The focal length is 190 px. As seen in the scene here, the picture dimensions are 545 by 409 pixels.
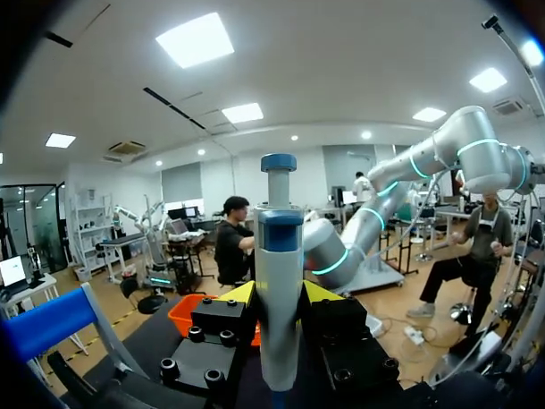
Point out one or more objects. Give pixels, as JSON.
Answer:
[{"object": "pipette", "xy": [279, 274]}]

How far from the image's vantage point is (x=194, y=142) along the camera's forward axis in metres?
3.73

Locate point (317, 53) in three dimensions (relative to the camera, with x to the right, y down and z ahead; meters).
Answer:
(0.464, -1.619, 1.505)

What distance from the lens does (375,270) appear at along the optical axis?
6.767ft

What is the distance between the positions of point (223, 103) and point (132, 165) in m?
3.38

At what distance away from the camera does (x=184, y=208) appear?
17.826 ft

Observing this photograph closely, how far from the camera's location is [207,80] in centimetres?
183.6

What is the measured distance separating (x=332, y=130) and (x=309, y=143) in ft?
3.73

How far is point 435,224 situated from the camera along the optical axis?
2176 millimetres

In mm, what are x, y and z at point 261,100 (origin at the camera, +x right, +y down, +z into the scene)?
(-177, -1583, 2586)

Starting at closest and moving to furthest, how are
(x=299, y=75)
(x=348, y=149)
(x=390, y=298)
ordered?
(x=390, y=298) < (x=299, y=75) < (x=348, y=149)

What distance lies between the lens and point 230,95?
2.30 metres

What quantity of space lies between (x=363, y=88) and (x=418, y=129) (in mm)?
2497

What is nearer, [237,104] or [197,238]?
[197,238]

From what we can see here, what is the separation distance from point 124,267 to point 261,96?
3364mm

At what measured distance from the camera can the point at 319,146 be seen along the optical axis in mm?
5206

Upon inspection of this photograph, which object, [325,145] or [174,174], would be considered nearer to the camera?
[325,145]

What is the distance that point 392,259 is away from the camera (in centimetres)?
250.9
